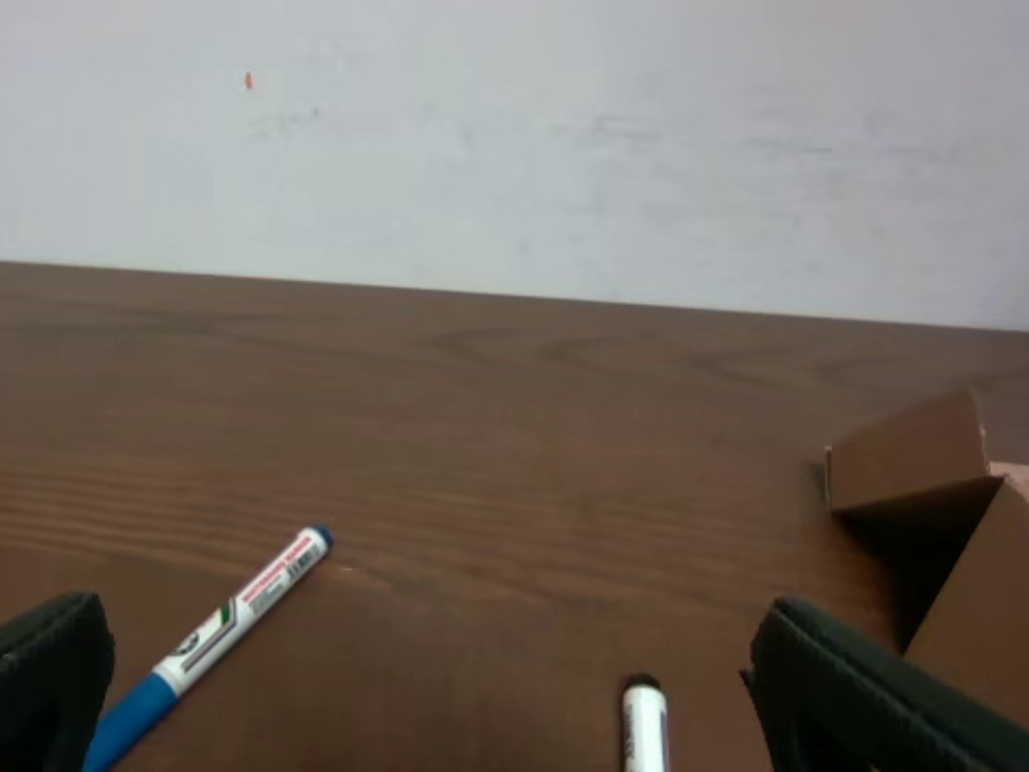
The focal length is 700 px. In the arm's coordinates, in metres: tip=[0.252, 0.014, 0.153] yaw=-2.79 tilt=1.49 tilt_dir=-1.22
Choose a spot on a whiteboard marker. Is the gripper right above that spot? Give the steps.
Whiteboard marker: pixel (646, 706)
Spot straight below the gripper: below the picture
Error right in the picture ≈ 0.088 m
Error up in the picture ≈ 0.095 m
Picture right, in the arm's axes = (cos(yaw), sin(yaw)) = (cos(-2.79), sin(-2.79)) = (-0.939, -0.344)
Picture up, in the arm's axes = (-sin(yaw), cos(yaw)) = (0.344, -0.939)
Move = error right × picture right + error up × picture up = 0.088 × (-0.939, -0.344) + 0.095 × (0.344, -0.939) = (-0.050, -0.119) m
Target = tip + move = (0.252, 0.014) + (-0.050, -0.119) = (0.202, -0.105) m
Distance to move = √((-0.050)² + (-0.119)²) = 0.129 m
Lined up (within 0.02 m)? 0.129 ≥ 0.02, so no
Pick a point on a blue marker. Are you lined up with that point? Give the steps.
Blue marker: pixel (166, 685)
Spot straight below the gripper: below the picture
Error right in the picture ≈ -0.092 m
Error up in the picture ≈ 0.103 m
Picture right, in the arm's axes = (cos(yaw), sin(yaw)) = (cos(-2.79), sin(-2.79)) = (-0.939, -0.344)
Picture up, in the arm's axes = (-sin(yaw), cos(yaw)) = (0.344, -0.939)
Move = error right × picture right + error up × picture up = -0.092 × (-0.939, -0.344) + 0.103 × (0.344, -0.939) = (0.122, -0.065) m
Target = tip + move = (0.252, 0.014) + (0.122, -0.065) = (0.374, -0.051) m
Distance to move = √(0.122² + (-0.065)²) = 0.138 m
Lined up (within 0.02 m)? 0.138 ≥ 0.02, so no
